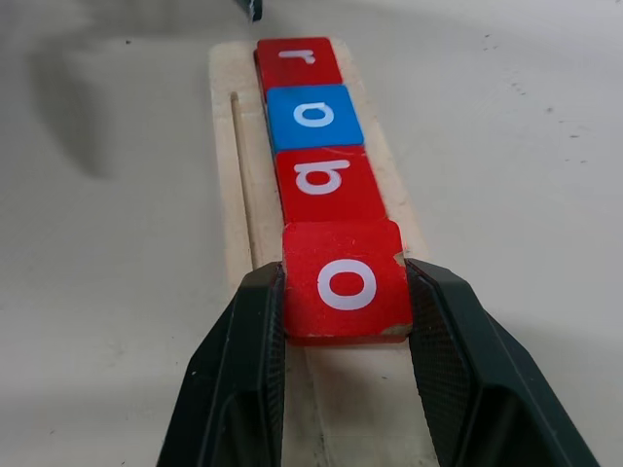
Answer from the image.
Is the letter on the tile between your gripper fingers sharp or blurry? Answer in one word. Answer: Sharp
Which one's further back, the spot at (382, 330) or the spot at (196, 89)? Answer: The spot at (196, 89), I'd say.
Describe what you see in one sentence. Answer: Your dark gripper fingers are on either side of a red tile with a white letter o, in front of two red tiles and a blue one lined up on a wooden tray on a pale surface.
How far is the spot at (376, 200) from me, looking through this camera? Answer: Maybe 0.116 meters.
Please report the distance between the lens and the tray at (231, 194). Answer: 0.126 meters, roughly.
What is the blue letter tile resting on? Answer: the wooden tray
